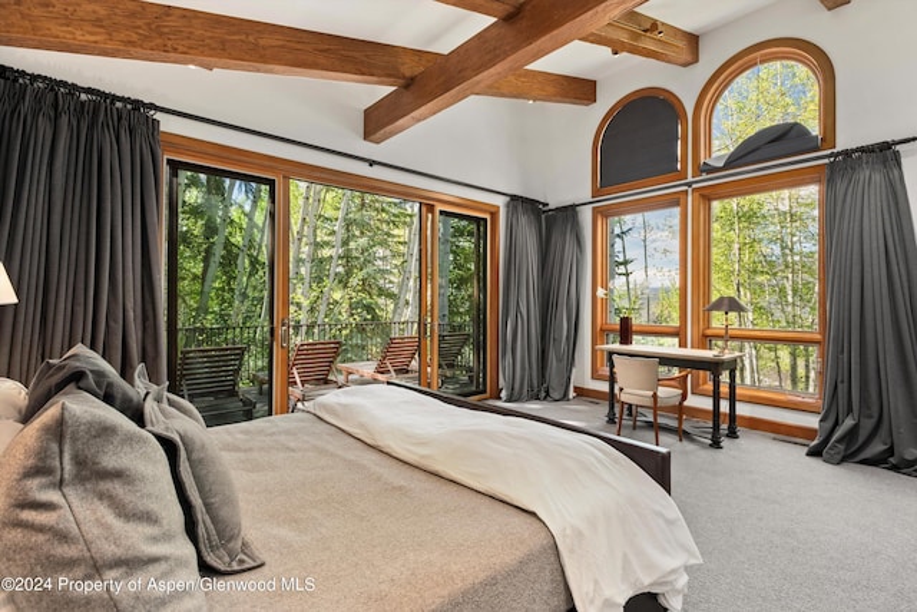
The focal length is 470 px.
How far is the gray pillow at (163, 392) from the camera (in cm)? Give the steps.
Opposite edges: (134, 369), (205, 427)
Actual size ≈ 31.3 cm
Apparent size = √((205 - 134)² + (427 - 369)²) = 92 px
Depth = focal length · actual size / apparent size = 470 · 31.3 / 92 = 159.9 cm
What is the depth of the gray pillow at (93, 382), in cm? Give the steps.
Opposite edges: (27, 396), (142, 397)
Actual size ≈ 27.2 cm
Apparent size = √((142 - 27)² + (397 - 396)²) = 115 px
Depth = focal length · actual size / apparent size = 470 · 27.2 / 115 = 111.2 cm
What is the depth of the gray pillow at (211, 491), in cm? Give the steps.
Opposite edges: (162, 388), (237, 573)
Actual size ≈ 44.3 cm
Apparent size = √((237 - 162)² + (573 - 388)²) = 200 px
Depth = focal length · actual size / apparent size = 470 · 44.3 / 200 = 104.1 cm
